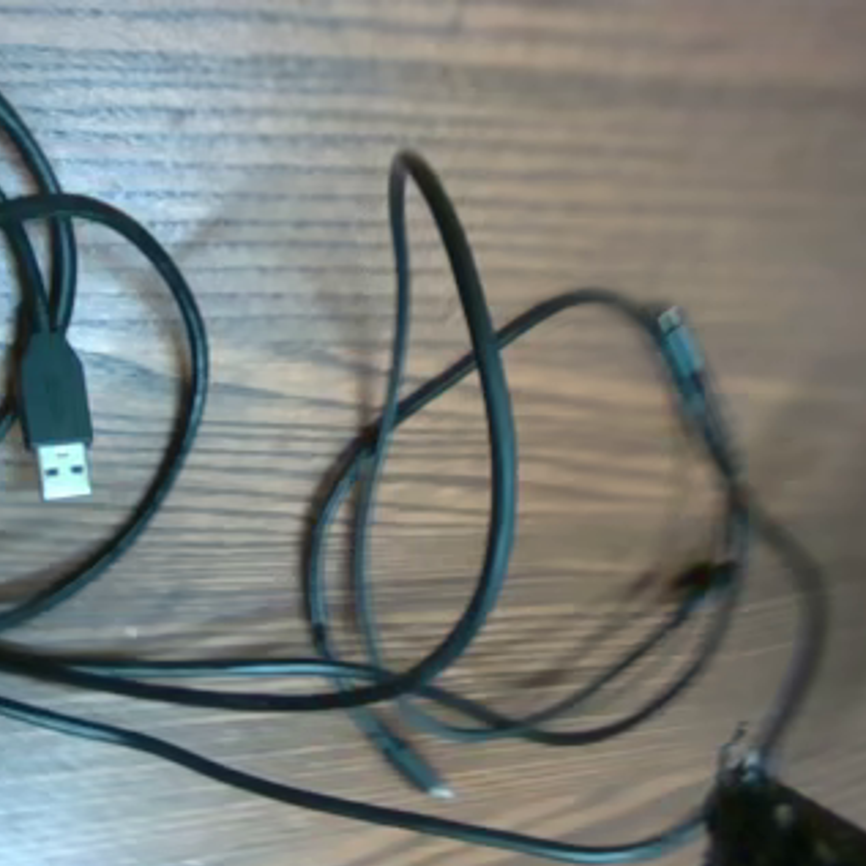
(1) How about the USB plug located at (53,381), does it exceed 3 cm across?
Solution: no
(2) How long is the USB plug located at (53,381)?
Solution: 4 cm
(3) Let me know the depth of the USB plug located at (53,381).
Solution: 22 cm
